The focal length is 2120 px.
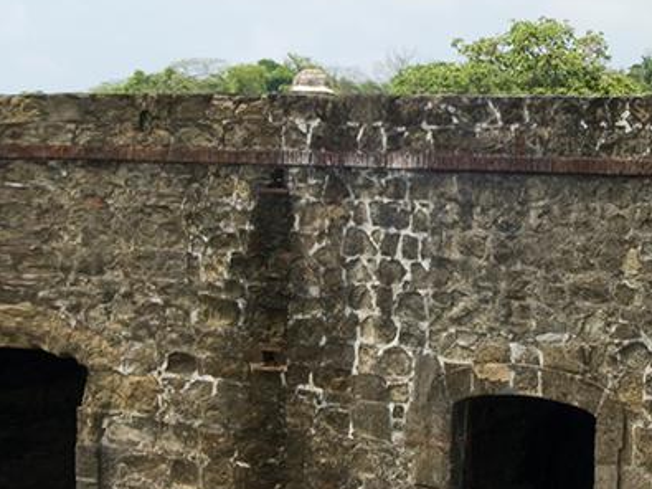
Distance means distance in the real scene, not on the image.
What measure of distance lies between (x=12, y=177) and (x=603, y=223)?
3.45 m

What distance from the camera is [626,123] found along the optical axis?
980 centimetres

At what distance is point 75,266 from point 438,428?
7.50ft

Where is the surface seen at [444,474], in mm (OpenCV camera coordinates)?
(584, 1132, 10435)

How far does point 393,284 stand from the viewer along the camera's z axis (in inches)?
415

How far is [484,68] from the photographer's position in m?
42.5

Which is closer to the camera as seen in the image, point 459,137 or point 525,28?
point 459,137

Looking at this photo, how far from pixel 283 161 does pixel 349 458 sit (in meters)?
1.54

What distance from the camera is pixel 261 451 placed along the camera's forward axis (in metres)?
11.0

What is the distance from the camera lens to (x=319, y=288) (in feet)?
35.3

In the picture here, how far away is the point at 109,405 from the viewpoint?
1142 centimetres

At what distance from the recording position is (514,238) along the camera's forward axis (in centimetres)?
1019

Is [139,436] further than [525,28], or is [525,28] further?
[525,28]

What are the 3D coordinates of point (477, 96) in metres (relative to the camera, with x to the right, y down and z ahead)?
(0.74, -0.72, 10.38)

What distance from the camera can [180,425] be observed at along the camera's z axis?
11.2m

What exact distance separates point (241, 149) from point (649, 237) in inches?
87.7

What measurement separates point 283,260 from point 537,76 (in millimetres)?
30910

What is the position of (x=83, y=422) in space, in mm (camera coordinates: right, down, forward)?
(-1318, 963, 11508)

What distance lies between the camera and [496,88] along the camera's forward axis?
41.6 m

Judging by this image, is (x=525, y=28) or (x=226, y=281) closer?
(x=226, y=281)

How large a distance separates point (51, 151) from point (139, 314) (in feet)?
3.31
